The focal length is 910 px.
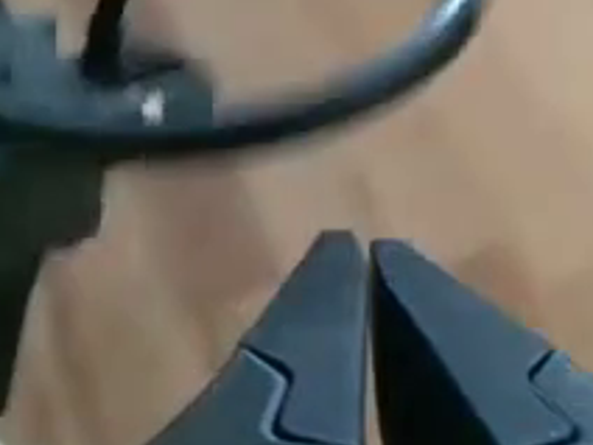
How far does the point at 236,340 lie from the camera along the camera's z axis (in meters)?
0.328

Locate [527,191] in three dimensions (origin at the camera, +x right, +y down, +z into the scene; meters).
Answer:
(0.090, -0.013, 0.357)

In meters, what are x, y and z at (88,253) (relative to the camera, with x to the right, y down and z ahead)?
(-0.078, 0.011, 0.345)

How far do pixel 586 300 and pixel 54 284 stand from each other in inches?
7.63

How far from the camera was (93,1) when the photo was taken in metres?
0.406

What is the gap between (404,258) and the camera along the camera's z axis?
0.320 feet

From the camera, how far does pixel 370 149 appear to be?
367mm

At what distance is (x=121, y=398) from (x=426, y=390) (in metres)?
0.256

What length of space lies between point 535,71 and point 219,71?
0.135 meters

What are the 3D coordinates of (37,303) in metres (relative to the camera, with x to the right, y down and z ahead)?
(-0.094, 0.029, 0.336)

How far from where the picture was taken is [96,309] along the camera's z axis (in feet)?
1.099

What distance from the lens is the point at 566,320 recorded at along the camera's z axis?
0.331 m

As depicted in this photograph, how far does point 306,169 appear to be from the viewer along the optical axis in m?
0.363

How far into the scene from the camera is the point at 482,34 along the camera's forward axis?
395 mm

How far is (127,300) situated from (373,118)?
0.403ft

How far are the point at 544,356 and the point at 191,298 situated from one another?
0.878 ft

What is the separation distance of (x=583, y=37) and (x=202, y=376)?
219mm

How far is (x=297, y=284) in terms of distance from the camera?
89 mm
